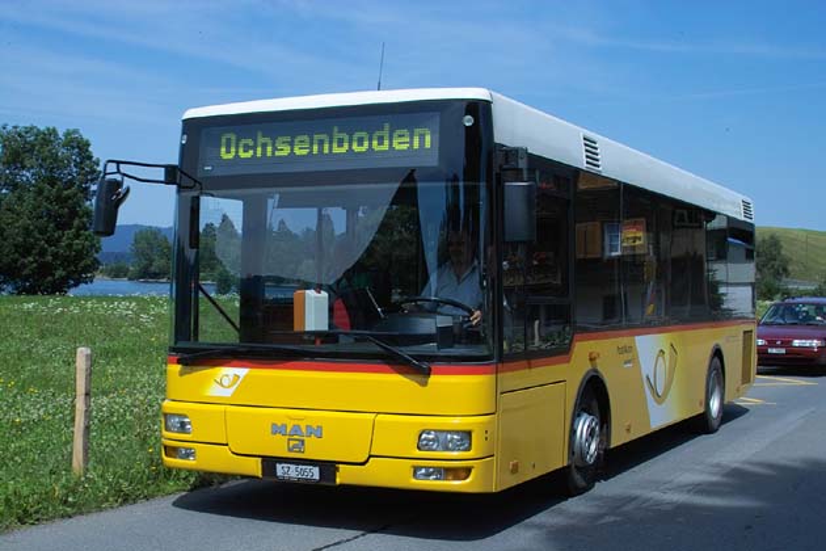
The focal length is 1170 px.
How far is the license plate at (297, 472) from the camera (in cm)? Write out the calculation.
Opposite edges: (275, 470), (320, 474)
Physical size: about 27.3 cm
Size in the image = sqrt((320 - 275)^2 + (474 - 470)^2) = 45 px
Depth = focal length * physical size / size in the image = 1170 * 27.3 / 45 = 709.8 cm
